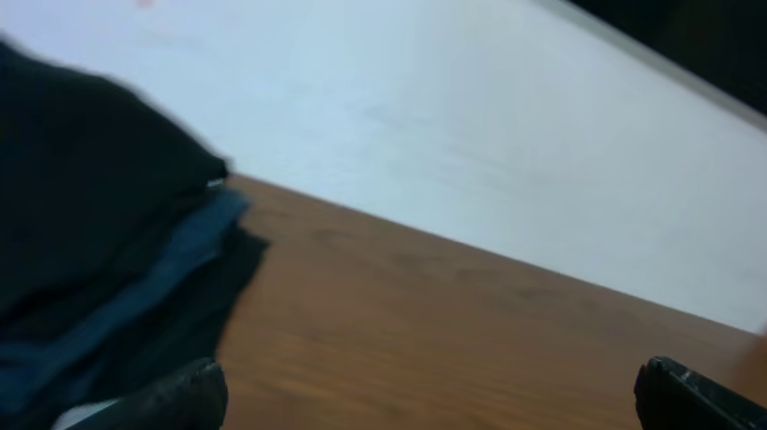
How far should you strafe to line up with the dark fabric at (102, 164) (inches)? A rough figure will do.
Left 8 inches

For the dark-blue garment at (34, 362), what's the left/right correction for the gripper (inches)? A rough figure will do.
Left 7 inches

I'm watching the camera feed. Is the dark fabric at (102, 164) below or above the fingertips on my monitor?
Above

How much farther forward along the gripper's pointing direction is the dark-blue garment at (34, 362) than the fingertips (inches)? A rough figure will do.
3 inches

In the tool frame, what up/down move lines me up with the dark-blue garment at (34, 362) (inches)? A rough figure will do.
Down 3 inches

